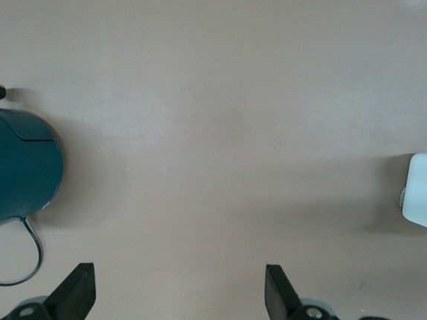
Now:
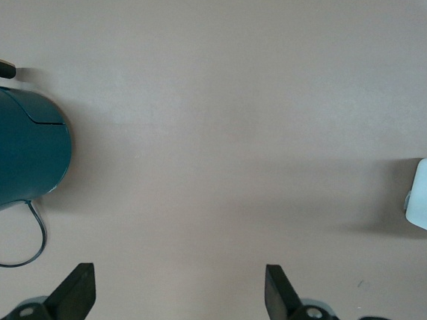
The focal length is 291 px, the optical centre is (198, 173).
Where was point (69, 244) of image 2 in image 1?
[66, 259]
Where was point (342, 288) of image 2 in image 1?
[343, 290]
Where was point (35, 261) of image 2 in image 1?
[33, 278]
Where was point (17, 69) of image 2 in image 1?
[7, 90]
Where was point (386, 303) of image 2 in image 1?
[390, 304]
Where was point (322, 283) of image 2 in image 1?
[322, 287]
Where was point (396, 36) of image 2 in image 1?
[377, 34]
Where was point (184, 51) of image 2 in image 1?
[168, 62]
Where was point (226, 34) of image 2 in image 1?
[208, 43]
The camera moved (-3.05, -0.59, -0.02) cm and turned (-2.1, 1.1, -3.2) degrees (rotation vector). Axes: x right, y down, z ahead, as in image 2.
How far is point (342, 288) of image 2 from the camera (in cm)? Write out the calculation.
In image 1: (343, 290)
Lens distortion: small
Without the rotation = (343, 290) rotated by (2.1, -1.1, 3.2) degrees = (328, 284)
Disparity in x = 328 - 342 = -14 px
Pixels from centre = 328 - 198 = 130 px
Depth = (focal length * move right - pixels from centre * move ahead) / disparity = (291 * (-3.05) - 130 * (-0.02)) / (-14) = (-887.55 - (-2.6)) / (-14) = -884.95 / (-14) = 63.2 cm
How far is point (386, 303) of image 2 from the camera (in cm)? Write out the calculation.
In image 1: (390, 304)
Lens distortion: small
Without the rotation = (390, 304) rotated by (2.1, -1.1, 3.2) degrees = (372, 300)
Disparity in x = 372 - 386 = -14 px
Pixels from centre = 372 - 198 = 174 px
Depth = (focal length * move right - pixels from centre * move ahead) / disparity = (291 * (-3.05) - 174 * (-0.02)) / (-14) = (-887.55 - (-3.48)) / (-14) = -884.07 / (-14) = 63.1 cm
